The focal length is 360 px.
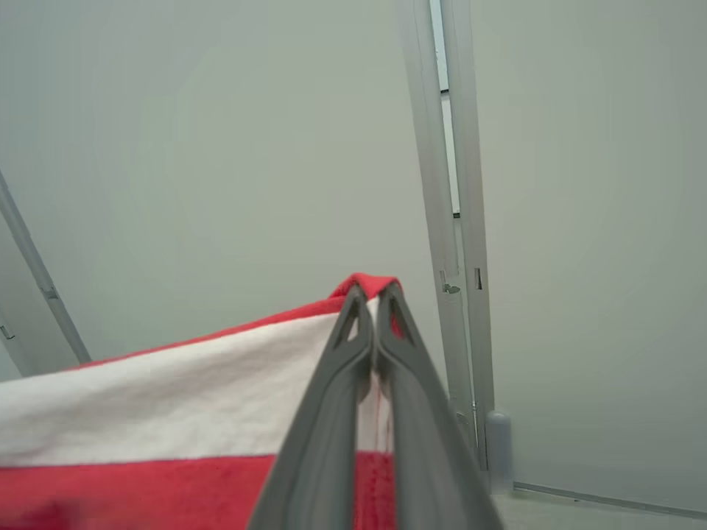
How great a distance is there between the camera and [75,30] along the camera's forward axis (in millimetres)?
605

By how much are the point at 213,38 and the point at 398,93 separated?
0.290 m

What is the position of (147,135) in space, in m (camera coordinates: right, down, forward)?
(-0.357, -0.224, 0.630)

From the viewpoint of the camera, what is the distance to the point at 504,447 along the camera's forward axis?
0.612m

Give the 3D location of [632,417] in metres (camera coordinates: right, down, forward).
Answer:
(0.412, 0.226, 0.517)

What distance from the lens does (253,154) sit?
1.872ft

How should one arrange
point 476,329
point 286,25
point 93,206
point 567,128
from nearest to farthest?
point 567,128, point 286,25, point 476,329, point 93,206

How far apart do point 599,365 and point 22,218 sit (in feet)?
3.962

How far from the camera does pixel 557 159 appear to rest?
0.435 metres

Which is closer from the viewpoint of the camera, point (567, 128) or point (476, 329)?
point (567, 128)

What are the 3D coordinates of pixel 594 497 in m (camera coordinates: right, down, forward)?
(0.406, 0.392, 0.589)

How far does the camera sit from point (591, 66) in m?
0.388

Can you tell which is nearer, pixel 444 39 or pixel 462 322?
pixel 444 39

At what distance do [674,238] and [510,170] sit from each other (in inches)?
8.26

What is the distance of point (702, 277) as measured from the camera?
42.4cm

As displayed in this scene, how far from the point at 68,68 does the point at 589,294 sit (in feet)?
3.065

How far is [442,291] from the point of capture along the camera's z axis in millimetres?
550

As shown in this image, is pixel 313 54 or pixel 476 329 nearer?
pixel 313 54

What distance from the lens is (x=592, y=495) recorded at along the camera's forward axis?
0.590 m

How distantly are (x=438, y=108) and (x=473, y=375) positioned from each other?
0.409m

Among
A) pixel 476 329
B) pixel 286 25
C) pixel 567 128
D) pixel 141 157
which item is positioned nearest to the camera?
pixel 567 128

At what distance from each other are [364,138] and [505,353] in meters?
0.386

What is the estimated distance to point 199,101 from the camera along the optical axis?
1.871ft
